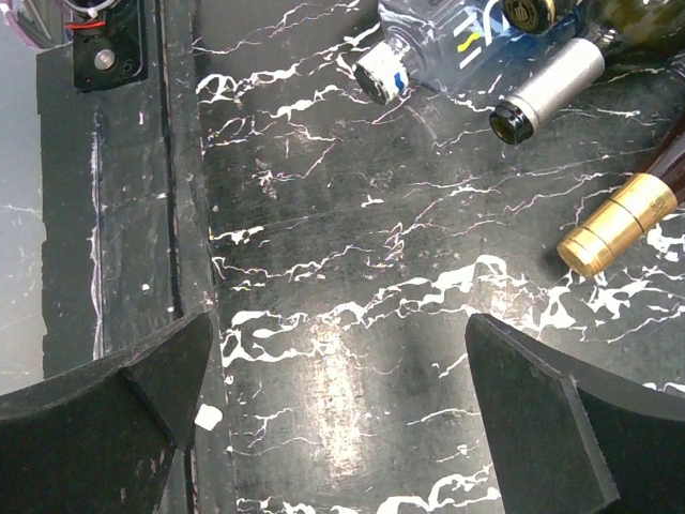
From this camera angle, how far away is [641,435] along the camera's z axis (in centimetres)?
6.1

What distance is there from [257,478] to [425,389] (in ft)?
0.446

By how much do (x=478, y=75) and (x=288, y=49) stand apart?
0.517 ft

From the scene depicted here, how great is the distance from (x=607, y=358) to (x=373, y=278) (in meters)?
0.163

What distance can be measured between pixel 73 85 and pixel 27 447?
0.456m

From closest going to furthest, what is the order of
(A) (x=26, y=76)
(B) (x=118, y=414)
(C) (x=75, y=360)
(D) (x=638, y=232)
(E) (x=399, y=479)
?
(B) (x=118, y=414) < (D) (x=638, y=232) < (E) (x=399, y=479) < (C) (x=75, y=360) < (A) (x=26, y=76)

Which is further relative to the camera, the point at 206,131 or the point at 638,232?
the point at 206,131

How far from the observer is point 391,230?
1.122ft

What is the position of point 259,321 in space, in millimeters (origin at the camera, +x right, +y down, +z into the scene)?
(-63, 49, 350)

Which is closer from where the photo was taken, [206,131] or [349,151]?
[349,151]

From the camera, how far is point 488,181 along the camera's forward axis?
33.5 cm

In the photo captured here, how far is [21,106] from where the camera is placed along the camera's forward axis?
0.434 metres

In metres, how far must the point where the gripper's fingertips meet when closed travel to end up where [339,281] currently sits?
0.194

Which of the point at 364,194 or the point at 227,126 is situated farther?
the point at 227,126

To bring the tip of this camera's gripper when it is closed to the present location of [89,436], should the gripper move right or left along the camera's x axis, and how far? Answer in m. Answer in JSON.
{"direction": "left", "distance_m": 0.042}

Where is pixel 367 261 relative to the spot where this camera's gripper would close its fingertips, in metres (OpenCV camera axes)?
(0.020, -0.017, 0.192)

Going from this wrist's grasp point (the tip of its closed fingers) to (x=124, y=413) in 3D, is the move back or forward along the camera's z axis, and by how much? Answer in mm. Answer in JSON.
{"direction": "back", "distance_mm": 58}

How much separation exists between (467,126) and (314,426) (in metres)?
0.245

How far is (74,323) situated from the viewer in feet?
1.242

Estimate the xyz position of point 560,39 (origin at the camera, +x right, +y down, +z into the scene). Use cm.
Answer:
(16.2, -16.2, 34.3)

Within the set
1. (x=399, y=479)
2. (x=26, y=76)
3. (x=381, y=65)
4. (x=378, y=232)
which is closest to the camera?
(x=381, y=65)

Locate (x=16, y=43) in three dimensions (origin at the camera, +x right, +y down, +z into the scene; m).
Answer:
(-0.318, -0.208, 0.450)

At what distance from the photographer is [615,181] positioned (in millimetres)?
317

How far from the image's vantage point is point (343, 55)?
37.8 centimetres

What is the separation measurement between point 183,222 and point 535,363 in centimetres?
33.7

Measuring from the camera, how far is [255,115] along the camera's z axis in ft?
1.259

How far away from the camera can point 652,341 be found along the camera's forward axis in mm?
294
